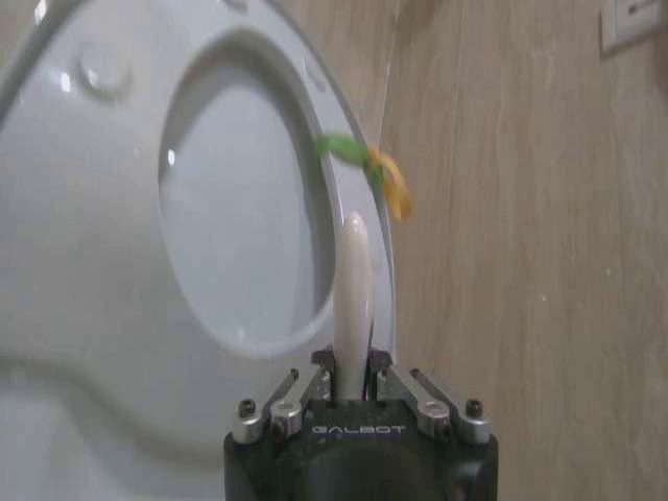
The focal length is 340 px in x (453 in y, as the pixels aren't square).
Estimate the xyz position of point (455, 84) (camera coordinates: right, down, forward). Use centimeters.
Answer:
(31.4, -33.8, 87.9)

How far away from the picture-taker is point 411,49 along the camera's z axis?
1.070 m

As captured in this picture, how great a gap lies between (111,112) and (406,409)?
0.268m

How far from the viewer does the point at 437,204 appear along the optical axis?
0.803 metres

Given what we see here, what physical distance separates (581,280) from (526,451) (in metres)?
0.222

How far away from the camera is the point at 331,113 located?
47.8 centimetres

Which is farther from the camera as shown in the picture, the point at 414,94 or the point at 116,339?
the point at 414,94

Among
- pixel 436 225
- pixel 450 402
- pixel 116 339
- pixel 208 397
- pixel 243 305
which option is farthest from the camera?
pixel 436 225

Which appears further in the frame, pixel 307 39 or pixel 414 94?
pixel 414 94

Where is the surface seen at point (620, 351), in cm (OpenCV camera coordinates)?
(40.4, 10.2, 47.1)

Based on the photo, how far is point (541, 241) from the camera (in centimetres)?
59.8

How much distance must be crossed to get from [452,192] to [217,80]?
55.8cm

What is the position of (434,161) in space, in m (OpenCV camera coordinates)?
(0.251, -0.180, 0.854)

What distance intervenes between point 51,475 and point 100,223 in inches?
5.39

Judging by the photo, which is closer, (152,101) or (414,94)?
(152,101)

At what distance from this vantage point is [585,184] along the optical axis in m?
0.570

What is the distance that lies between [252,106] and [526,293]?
1.674 feet

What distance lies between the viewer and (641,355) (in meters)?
0.454

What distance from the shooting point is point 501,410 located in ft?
1.853

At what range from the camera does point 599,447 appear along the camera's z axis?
45.8 cm

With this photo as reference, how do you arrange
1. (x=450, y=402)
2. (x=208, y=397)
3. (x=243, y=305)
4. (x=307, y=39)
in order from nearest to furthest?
(x=450, y=402) < (x=208, y=397) < (x=243, y=305) < (x=307, y=39)

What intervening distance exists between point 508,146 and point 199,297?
651 mm

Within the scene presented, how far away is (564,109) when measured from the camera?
637 mm
